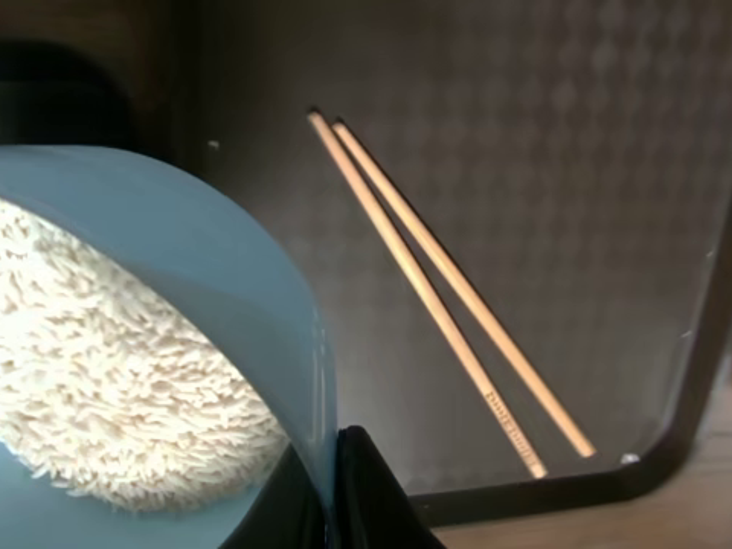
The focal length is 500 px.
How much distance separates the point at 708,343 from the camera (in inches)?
11.63

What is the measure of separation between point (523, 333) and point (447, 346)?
0.141ft

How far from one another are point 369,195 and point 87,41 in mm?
127

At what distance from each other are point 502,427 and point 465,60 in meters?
0.19

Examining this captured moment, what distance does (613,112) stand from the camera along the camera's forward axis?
0.801 feet

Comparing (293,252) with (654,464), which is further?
(654,464)

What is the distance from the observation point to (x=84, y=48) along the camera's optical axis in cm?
17.7

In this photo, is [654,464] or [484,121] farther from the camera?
[654,464]

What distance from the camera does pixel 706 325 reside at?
0.967 feet

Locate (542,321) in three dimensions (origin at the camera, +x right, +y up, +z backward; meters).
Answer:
(0.092, -0.025, -0.270)

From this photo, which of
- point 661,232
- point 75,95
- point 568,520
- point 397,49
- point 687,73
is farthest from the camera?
point 568,520

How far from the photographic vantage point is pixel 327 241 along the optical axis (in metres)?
0.23

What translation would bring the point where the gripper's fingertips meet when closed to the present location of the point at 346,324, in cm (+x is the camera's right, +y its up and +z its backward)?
(-0.1, 1.0, -14.5)

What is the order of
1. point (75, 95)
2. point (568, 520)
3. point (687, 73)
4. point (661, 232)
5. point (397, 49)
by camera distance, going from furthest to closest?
point (568, 520), point (661, 232), point (687, 73), point (397, 49), point (75, 95)

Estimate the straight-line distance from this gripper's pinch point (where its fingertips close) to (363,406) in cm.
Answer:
16.5

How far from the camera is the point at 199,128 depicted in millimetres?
196

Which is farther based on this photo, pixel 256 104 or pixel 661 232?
pixel 661 232

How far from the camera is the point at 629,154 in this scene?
0.25 metres

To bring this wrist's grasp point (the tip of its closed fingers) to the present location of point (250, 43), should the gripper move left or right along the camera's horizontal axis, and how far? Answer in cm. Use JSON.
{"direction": "left", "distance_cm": 3.7}

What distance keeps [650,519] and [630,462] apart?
0.06 metres

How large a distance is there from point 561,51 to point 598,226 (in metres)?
0.09

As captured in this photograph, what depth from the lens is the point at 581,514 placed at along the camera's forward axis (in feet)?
1.02

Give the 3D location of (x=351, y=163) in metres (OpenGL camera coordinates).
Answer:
(-0.007, 0.048, -0.217)

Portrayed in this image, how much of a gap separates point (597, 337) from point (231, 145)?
0.717 feet

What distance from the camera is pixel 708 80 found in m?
0.25

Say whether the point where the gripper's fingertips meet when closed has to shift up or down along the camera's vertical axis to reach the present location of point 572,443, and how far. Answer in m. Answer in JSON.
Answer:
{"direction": "down", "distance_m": 0.066}

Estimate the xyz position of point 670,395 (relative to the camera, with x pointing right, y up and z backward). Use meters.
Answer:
(0.182, -0.073, -0.311)
